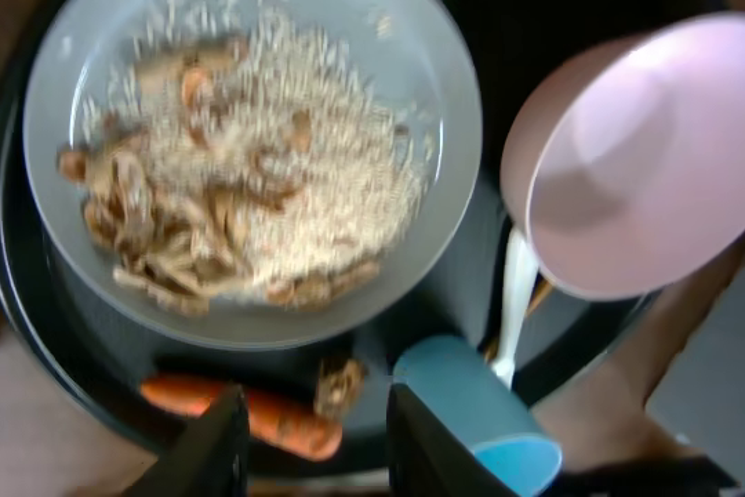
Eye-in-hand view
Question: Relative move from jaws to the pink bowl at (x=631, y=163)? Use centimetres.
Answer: The fingertips need to go 16.2 centimetres to the right, 1.1 centimetres up and 15.7 centimetres forward.

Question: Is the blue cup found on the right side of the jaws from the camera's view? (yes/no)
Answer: yes

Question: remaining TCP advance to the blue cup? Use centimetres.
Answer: Roughly 9.7 centimetres ahead of the tips.

